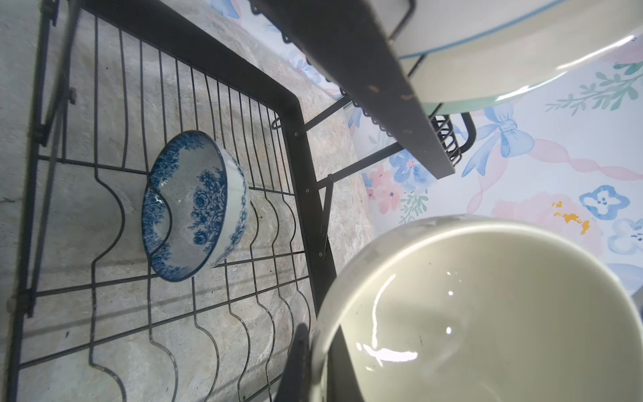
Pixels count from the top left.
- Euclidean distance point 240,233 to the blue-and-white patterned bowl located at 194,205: 8.6 cm
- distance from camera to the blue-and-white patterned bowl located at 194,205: 23.4 cm
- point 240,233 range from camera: 18.2 cm
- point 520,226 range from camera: 7.4 cm
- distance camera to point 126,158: 22.2 cm
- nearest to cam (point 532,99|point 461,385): point 461,385
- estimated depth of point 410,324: 11.9 cm
